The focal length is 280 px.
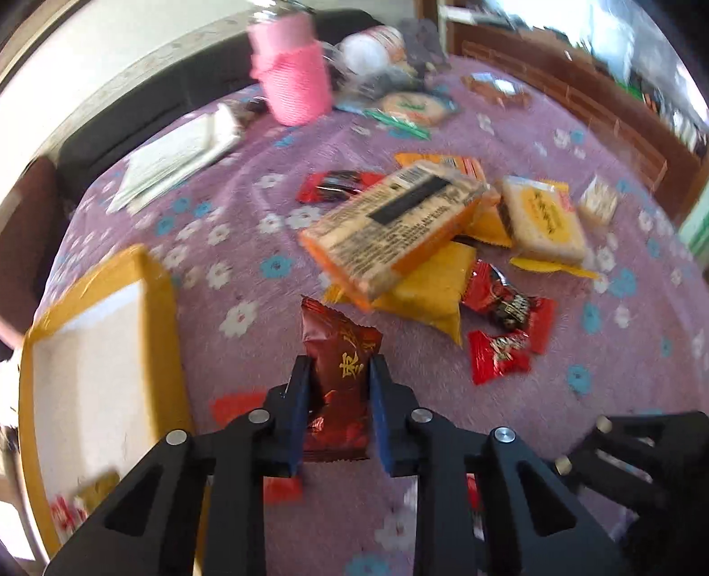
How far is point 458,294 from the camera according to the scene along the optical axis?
135mm

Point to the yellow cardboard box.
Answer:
[101,357]

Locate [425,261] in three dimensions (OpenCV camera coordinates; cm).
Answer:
(3.9, -1.4, 14.7)

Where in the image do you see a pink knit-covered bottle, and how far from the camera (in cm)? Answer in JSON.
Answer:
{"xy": [294, 83], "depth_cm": 24.4}

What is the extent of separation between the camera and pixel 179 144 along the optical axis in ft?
1.04

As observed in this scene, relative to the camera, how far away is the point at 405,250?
12.9 cm

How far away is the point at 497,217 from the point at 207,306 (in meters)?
0.22

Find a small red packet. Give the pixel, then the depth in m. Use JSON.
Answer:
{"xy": [236, 406], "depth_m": 0.134}

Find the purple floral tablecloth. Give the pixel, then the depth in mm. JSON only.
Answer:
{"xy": [245, 276], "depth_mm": 186}

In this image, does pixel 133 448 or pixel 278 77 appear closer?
pixel 133 448

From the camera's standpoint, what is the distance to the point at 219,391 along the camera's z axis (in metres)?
0.15

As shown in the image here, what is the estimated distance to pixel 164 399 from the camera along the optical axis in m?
0.12

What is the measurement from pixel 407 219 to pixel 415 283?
0.03 m

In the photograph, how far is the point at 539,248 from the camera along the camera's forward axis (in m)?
0.16

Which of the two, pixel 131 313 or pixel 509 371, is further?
pixel 131 313

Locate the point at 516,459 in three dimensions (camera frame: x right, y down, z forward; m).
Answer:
(0.045, 0.046, 0.055)

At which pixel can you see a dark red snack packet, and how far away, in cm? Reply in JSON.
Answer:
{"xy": [339, 379], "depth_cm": 10.6}

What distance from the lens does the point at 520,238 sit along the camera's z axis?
0.534 feet

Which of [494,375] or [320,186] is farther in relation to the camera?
[320,186]

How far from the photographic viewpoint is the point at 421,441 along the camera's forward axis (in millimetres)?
70

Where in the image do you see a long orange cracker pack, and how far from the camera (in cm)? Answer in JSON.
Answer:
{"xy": [398, 222], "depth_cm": 14.1}

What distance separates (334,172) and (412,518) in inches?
9.66

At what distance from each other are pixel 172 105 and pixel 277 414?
140.0cm
